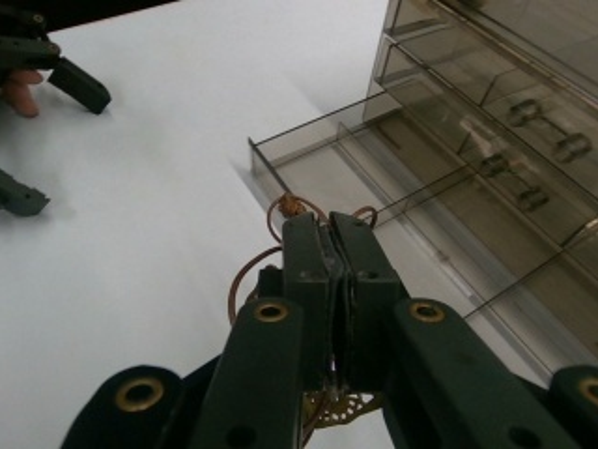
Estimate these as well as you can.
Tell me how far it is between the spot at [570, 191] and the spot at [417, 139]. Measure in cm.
About 12.4 cm.
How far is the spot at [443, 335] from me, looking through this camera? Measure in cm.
Roughly 6.8 cm.
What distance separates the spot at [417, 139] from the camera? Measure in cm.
About 29.3 cm.
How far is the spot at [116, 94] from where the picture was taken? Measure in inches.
I'd say 12.2 in.
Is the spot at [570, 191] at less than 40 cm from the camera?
yes
